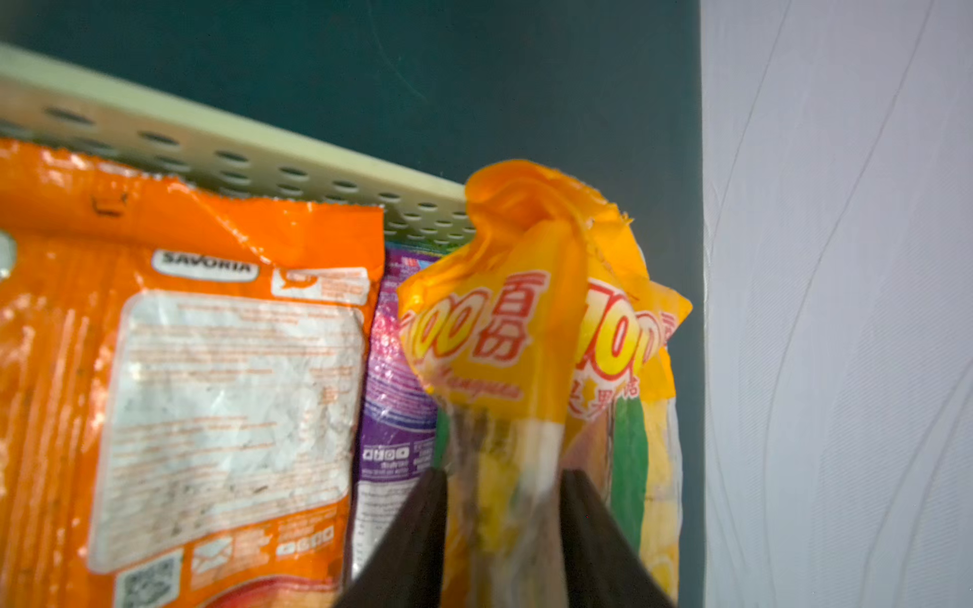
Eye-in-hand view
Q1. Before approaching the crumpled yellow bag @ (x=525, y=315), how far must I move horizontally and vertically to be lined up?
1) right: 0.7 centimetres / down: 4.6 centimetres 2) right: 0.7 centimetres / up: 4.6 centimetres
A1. 2) right: 0.7 centimetres / up: 4.6 centimetres

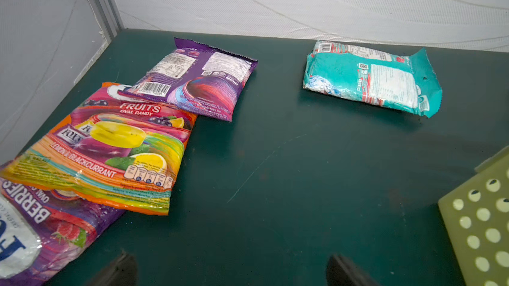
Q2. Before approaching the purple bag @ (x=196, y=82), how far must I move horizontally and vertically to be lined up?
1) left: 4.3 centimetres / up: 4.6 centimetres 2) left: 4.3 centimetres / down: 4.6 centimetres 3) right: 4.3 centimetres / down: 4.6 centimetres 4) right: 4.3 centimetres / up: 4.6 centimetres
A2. 1) left: 4.3 centimetres / up: 4.6 centimetres

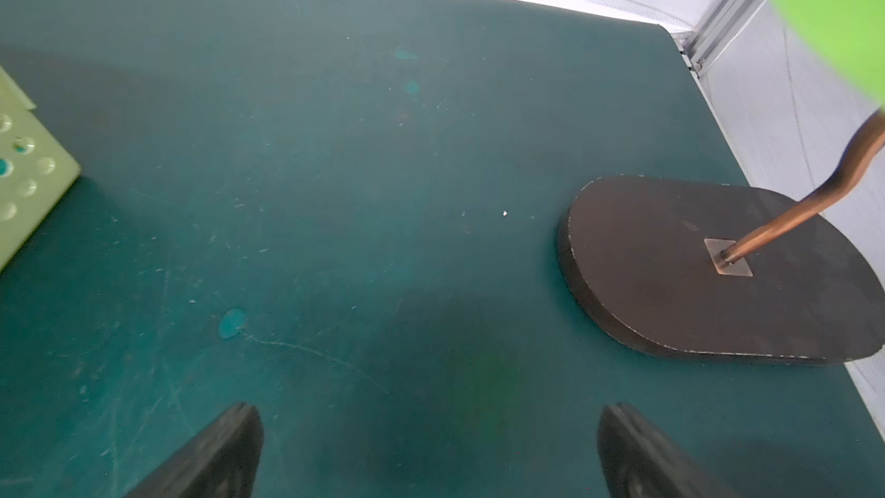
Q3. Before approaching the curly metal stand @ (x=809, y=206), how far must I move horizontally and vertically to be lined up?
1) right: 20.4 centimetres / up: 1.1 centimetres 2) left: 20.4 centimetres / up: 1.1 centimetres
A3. 1) right: 20.4 centimetres / up: 1.1 centimetres

